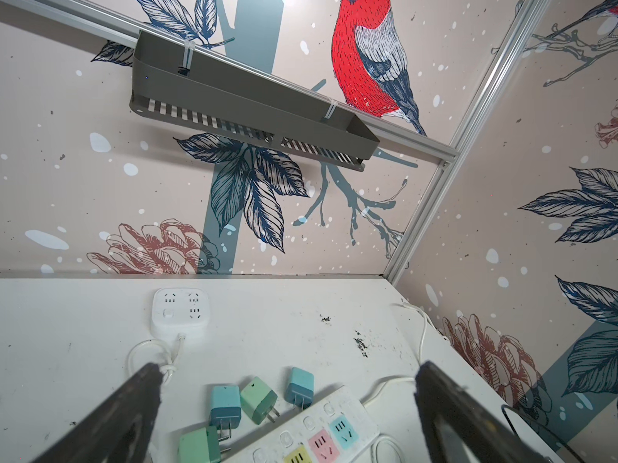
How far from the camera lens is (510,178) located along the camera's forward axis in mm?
678

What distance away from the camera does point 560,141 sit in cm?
60.3

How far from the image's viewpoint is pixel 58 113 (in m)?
0.381

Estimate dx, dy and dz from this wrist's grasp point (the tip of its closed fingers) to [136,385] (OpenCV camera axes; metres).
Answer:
(-0.045, -0.004, -0.017)

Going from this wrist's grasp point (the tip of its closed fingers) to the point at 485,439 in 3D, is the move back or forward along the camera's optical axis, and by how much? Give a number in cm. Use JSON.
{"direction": "back", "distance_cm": 2.8}

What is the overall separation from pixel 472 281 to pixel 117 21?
0.904 metres

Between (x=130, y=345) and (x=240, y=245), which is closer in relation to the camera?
(x=130, y=345)

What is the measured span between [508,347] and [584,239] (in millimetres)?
276

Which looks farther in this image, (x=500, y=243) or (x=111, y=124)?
(x=500, y=243)

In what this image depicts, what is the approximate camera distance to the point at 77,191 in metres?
0.438

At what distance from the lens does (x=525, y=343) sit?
64.0cm

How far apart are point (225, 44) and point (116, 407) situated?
0.529 metres

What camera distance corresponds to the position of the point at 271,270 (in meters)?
0.730

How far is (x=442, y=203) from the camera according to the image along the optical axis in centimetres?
83.1

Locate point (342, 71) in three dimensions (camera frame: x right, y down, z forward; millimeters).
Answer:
(69, -324, 564)

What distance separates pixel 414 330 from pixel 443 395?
707mm

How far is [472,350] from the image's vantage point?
0.736 metres

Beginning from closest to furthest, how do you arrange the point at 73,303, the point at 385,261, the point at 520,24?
the point at 73,303
the point at 520,24
the point at 385,261

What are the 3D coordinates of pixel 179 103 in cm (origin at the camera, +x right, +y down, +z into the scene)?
(-16.7, -15.3, 31.6)

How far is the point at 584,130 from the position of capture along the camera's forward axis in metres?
0.572

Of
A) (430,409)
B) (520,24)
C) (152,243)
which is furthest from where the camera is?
(520,24)

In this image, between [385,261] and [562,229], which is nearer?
[562,229]

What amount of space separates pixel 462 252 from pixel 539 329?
220mm

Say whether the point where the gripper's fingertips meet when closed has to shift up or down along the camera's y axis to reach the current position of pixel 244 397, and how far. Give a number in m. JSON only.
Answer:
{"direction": "down", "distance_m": 0.178}

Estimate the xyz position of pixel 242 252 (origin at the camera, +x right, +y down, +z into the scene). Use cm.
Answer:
(-17.4, 5.1, 66.2)

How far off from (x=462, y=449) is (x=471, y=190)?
31.66 inches

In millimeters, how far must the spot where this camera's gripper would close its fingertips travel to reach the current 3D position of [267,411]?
355
